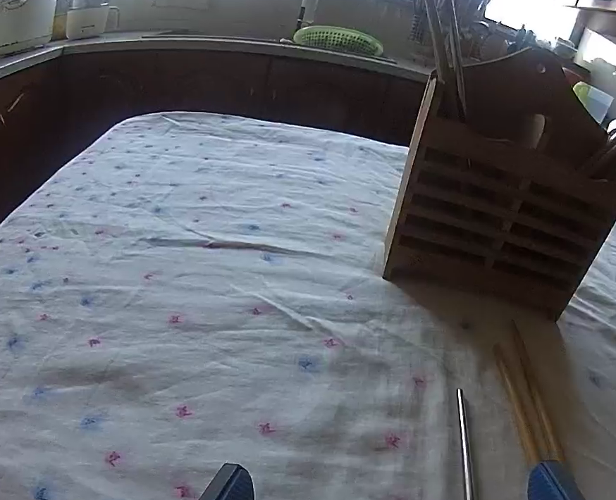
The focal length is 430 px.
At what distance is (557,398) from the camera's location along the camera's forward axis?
0.767 ft

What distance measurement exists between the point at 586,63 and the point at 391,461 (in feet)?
7.47

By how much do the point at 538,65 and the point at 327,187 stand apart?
0.777 ft

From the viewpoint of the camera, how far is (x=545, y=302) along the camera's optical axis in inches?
12.13

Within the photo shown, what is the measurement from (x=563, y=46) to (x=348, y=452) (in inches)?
88.51

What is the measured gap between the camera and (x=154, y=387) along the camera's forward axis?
0.21 m

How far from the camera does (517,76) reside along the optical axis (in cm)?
29.0

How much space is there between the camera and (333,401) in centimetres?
21.3

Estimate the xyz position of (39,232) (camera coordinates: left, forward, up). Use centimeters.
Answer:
(22.6, 31.9, 2.9)

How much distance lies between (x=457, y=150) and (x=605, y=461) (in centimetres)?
21.7

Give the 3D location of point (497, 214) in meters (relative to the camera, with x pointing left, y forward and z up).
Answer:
(-0.129, 0.283, 0.029)

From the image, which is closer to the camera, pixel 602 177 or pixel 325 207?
pixel 602 177

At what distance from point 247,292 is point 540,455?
0.667 ft

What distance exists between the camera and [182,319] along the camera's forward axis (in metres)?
0.25

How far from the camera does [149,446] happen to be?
0.18 m

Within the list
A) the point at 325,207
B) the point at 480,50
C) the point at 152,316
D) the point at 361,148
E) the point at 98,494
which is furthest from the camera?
the point at 480,50

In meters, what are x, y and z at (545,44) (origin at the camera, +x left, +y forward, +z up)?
(-1.041, 1.713, 1.062)

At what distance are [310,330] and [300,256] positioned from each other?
0.08m

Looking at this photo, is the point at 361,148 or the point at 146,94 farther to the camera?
the point at 146,94

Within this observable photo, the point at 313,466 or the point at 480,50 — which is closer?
the point at 313,466

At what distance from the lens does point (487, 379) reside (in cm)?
24.1

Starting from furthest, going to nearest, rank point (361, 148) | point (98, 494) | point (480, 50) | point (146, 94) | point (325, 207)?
1. point (480, 50)
2. point (146, 94)
3. point (361, 148)
4. point (325, 207)
5. point (98, 494)

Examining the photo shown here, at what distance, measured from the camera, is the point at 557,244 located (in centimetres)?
28.4
